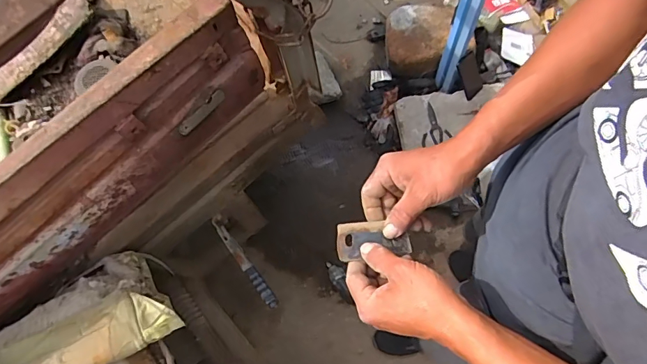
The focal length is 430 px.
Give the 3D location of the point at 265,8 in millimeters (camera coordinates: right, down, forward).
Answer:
(-81, -243, 604)

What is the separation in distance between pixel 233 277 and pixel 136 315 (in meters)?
0.765

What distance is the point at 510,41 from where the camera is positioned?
5.243 feet

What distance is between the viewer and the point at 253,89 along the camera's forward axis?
75.1 centimetres

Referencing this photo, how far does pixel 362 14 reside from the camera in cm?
171.8

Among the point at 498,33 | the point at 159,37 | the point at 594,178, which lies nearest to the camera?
the point at 594,178

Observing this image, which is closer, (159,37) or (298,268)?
(159,37)

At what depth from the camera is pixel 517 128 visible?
451 millimetres

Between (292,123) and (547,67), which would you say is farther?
(292,123)

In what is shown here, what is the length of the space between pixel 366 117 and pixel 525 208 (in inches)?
47.16

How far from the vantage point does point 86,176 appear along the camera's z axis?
59.5cm

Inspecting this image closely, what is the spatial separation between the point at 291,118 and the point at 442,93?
78.4 centimetres

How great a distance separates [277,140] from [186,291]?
0.470m

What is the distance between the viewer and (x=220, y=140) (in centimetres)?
85.5

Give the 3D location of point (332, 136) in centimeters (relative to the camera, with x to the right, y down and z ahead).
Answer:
(3.2, -16.8, 158.9)

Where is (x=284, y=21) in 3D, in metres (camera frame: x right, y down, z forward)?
(-0.059, -0.238, 0.642)

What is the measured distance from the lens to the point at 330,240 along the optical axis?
1475 millimetres

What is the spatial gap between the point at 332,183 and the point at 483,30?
2.529 feet

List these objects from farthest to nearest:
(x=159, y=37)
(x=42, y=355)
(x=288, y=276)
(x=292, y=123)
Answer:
(x=288, y=276) → (x=292, y=123) → (x=42, y=355) → (x=159, y=37)

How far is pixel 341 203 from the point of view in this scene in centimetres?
151.1

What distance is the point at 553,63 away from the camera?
43.7 cm

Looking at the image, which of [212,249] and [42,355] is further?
[212,249]

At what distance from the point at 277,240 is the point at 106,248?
0.695m
